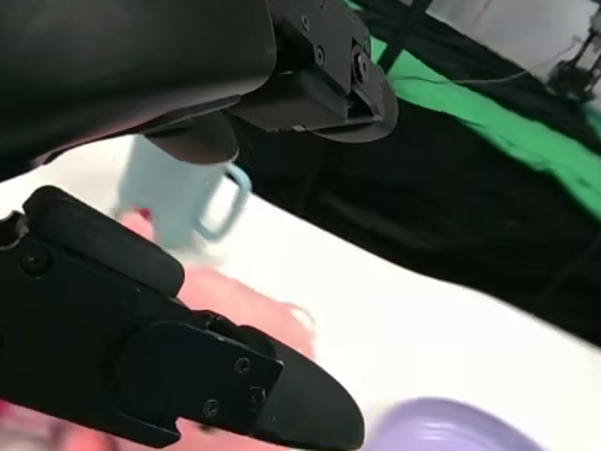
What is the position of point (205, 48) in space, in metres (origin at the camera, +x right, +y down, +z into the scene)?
(-0.013, -0.024, 0.079)

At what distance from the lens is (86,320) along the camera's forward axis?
93mm

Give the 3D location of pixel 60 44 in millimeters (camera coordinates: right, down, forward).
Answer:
(-25, -19, 60)

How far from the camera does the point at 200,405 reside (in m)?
0.10

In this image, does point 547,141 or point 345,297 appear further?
point 547,141

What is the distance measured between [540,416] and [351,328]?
19.6 centimetres

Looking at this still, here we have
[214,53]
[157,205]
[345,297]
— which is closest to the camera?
[214,53]

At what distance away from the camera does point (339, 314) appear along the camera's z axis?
1.695 ft

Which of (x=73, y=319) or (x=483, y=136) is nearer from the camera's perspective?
(x=73, y=319)

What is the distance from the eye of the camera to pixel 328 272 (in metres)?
0.56

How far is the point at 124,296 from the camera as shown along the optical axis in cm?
9.6

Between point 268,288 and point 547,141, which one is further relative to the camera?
point 547,141

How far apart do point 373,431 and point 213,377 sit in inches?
12.81

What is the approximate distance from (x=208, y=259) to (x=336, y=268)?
143mm

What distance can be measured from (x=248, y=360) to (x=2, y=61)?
0.227ft

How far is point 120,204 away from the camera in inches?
17.26

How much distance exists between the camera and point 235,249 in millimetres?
520

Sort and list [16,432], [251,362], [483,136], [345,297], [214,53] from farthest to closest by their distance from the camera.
[483,136], [345,297], [16,432], [251,362], [214,53]

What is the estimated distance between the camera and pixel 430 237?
0.90 m

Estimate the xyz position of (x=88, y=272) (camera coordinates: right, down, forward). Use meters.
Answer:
(-0.034, 0.008, 0.092)

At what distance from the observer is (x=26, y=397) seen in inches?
3.54

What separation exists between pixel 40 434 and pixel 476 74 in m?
0.98

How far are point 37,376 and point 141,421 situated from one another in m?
0.02
